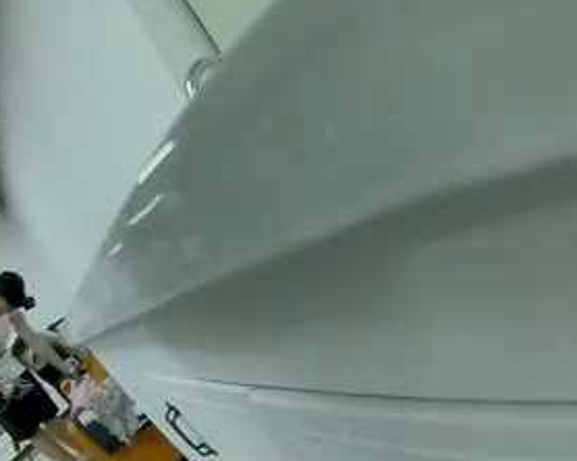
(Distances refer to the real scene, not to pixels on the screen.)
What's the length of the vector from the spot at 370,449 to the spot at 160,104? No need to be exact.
948 mm
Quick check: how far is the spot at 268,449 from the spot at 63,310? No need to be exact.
3993 mm
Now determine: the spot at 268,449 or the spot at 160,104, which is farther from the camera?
the spot at 160,104
